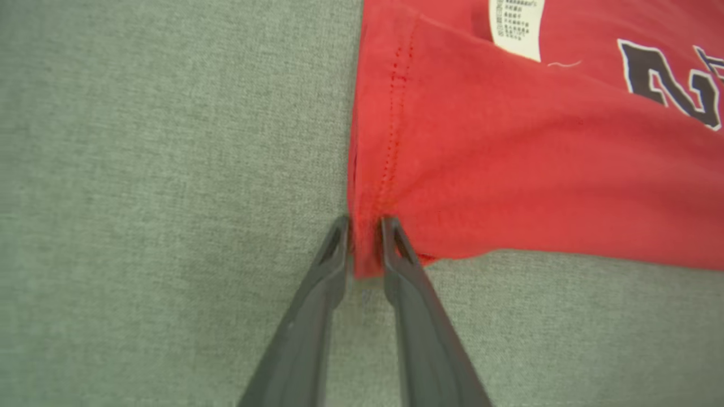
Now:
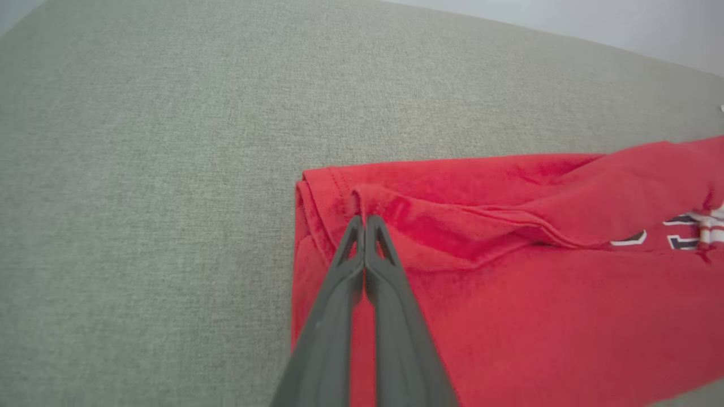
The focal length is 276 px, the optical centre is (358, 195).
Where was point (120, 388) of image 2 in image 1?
[153, 94]
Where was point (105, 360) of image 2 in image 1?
[139, 66]
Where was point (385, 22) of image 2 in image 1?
out of view
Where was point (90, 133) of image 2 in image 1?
out of view
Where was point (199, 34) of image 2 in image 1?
out of view
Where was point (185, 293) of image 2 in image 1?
[232, 22]
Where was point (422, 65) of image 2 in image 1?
out of view
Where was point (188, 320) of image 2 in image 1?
[234, 47]
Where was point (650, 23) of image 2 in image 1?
out of view
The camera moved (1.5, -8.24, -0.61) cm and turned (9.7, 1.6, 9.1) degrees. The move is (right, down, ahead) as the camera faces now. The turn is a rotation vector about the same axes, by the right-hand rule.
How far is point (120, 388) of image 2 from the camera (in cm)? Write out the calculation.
In image 1: (153, 94)
Lens distortion: too large to triangulate
Depth by eye ≈ 10.1 cm
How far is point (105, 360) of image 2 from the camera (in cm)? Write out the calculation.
In image 1: (139, 66)
Lens distortion: too large to triangulate
Depth by eye ≈ 10.4 cm
